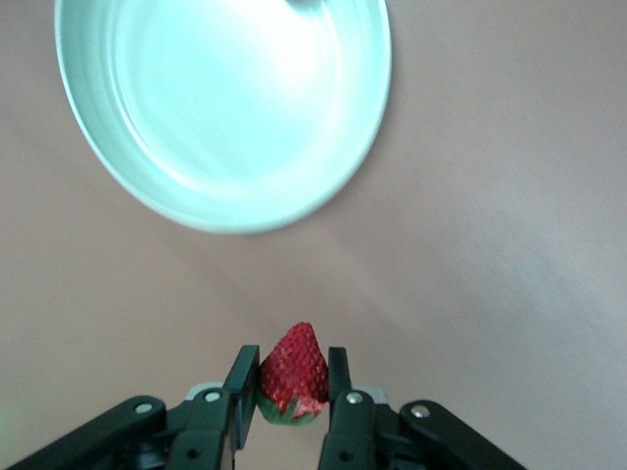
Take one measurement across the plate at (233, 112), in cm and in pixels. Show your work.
True span ≈ 18.8 cm
Edges: (75, 116), (381, 116)
Apparent span = 381 - 75 = 306 px
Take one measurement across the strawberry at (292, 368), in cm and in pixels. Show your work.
True span ≈ 3.8 cm
Edges: (292, 327), (292, 424)
Apparent span = 424 - 327 = 97 px
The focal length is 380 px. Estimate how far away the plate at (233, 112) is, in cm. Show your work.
Depth = focal length · true span / apparent span = 380 · 18.8 / 306 = 23.3 cm
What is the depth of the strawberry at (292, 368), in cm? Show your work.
Depth = focal length · true span / apparent span = 380 · 3.8 / 97 = 14.9 cm
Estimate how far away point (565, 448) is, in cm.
29.6
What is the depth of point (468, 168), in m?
0.238
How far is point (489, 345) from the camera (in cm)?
27.6
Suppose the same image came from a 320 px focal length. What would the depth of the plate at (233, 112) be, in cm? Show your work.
Depth = focal length · true span / apparent span = 320 · 18.8 / 306 = 19.7 cm
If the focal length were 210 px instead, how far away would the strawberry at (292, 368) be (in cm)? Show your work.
Depth = focal length · true span / apparent span = 210 · 3.8 / 97 = 8.2 cm
